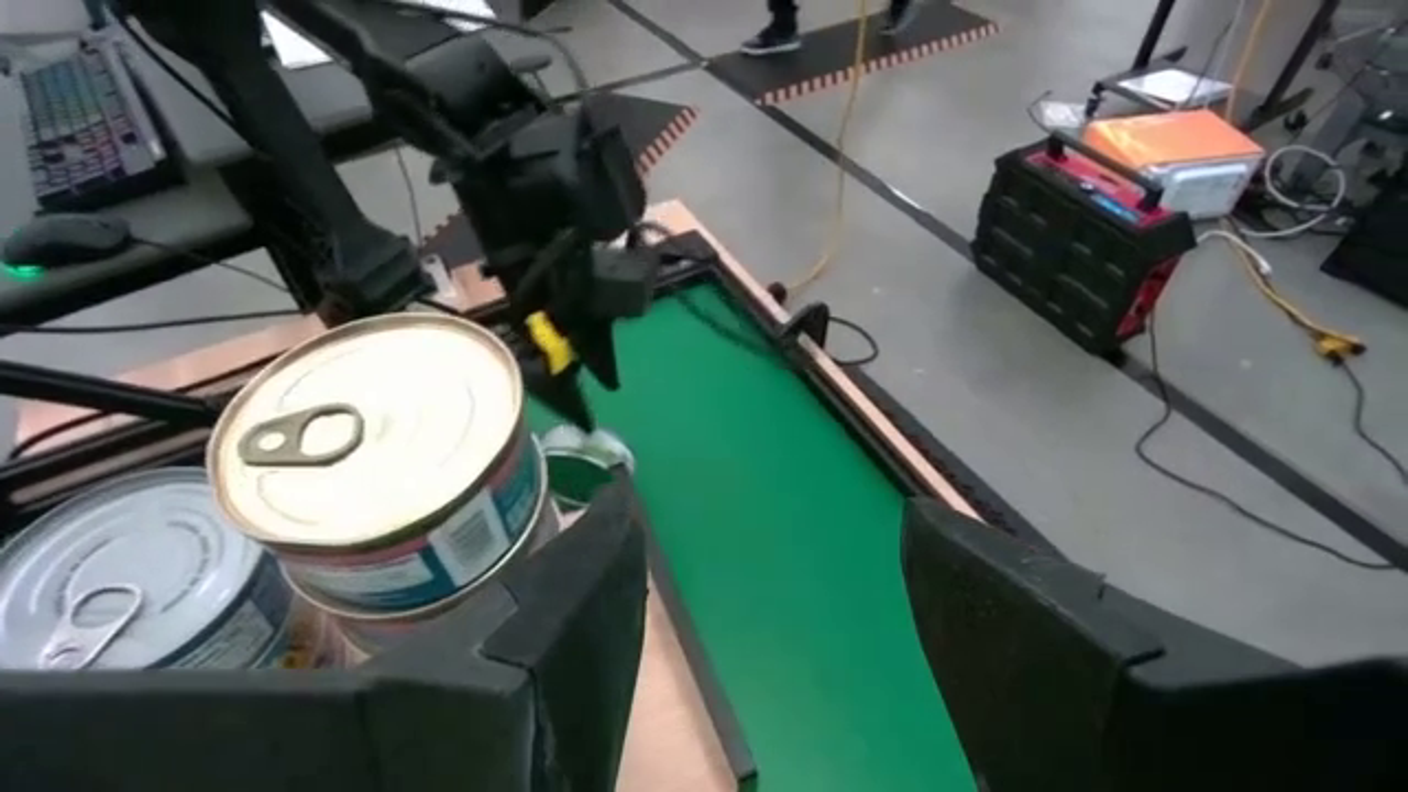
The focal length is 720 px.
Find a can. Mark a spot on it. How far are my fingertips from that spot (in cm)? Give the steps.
Where the fingertips would meet: at (785, 522), depth ≈ 10.9 cm
Can: at (375, 463), depth ≈ 19.7 cm
Ahead = object depth - fingertip depth = 19.7 - 10.9 = 8.8 cm
Right of the fingertips ≈ -10.5 cm
Down from the fingertips ≈ -0.1 cm
Distance = sqrt(ahead^2 + right^2 + down^2) = sqrt(8.8^2 + (-10.5)^2 + (-0.1)^2) = 13.7 cm
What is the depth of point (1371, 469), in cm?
181.2
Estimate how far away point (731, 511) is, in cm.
65.9
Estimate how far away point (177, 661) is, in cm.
22.0
